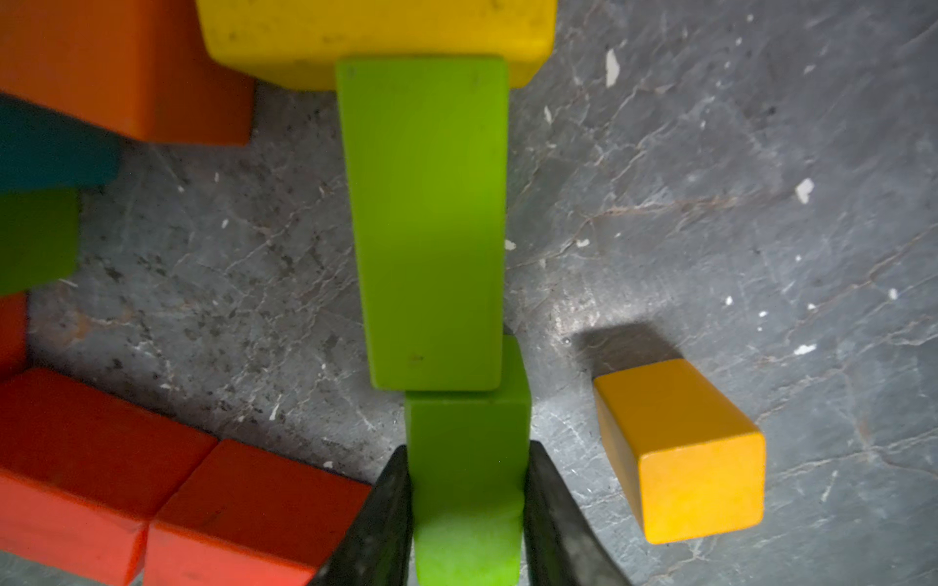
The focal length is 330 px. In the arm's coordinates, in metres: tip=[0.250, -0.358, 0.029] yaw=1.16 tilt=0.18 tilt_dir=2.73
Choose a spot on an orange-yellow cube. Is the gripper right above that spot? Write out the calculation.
Orange-yellow cube: at (685, 448)
Where the gripper would land: (468, 469)
Error right in the picture ≈ 0.050 m
Error up in the picture ≈ 0.021 m
Picture right, in the arm's axes = (cos(yaw), sin(yaw)) = (cos(1.16), sin(1.16)) = (0.399, 0.917)
Picture up, in the arm's axes = (-sin(yaw), cos(yaw)) = (-0.917, 0.399)
Move = error right · picture right + error up · picture up = 0.050 · (0.399, 0.917) + 0.021 · (-0.917, 0.399) = (0.001, 0.054) m
Goal = tip + move = (0.250, -0.358) + (0.001, 0.054) = (0.251, -0.304) m
Distance to move = √(0.001² + 0.054²) = 0.054 m
Lined up (within 0.02 m)? 0.054 ≥ 0.02, so no
